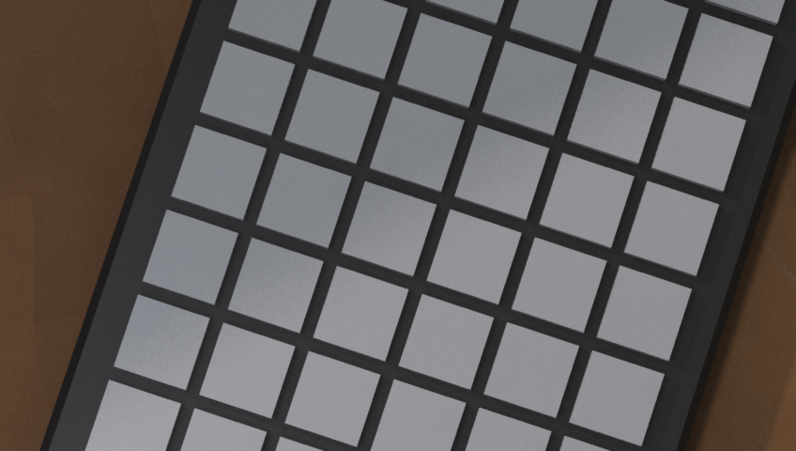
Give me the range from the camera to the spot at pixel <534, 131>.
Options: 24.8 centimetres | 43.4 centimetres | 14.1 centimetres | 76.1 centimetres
76.1 centimetres
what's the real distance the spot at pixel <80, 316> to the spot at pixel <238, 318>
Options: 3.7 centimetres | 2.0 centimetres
3.7 centimetres
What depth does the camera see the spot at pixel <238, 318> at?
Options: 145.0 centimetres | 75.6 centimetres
75.6 centimetres
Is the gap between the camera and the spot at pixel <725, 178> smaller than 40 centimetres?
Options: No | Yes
No
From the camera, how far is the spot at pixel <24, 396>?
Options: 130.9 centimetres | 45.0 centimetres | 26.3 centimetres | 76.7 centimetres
76.7 centimetres
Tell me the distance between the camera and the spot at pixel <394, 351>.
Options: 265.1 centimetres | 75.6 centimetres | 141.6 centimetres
75.6 centimetres
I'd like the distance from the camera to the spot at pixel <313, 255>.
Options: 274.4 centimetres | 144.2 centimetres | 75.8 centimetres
75.8 centimetres
